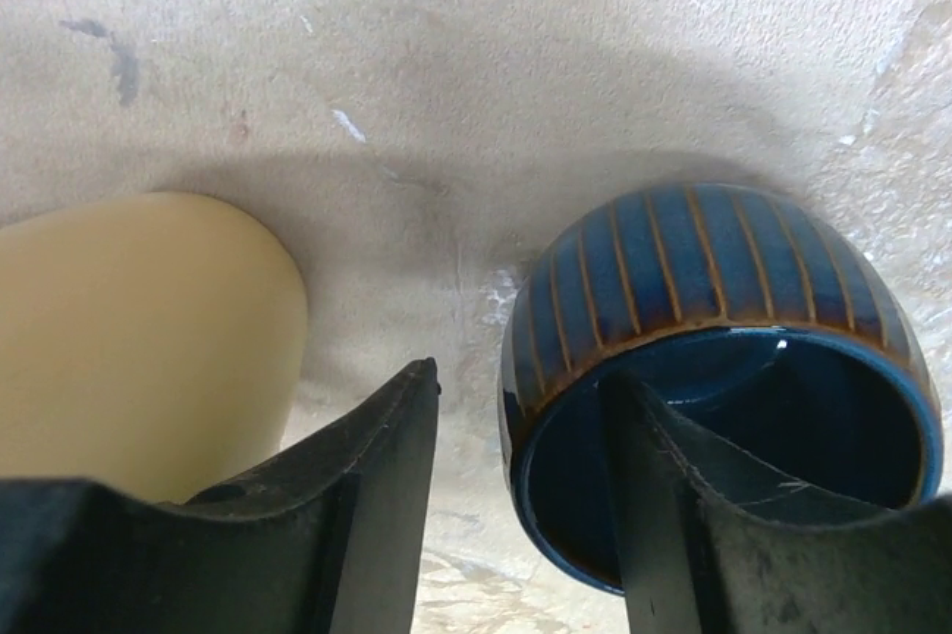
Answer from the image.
Input: Say whether the arm needs to shift left or right to align with the blue mug near (703, 291).
Output: Right
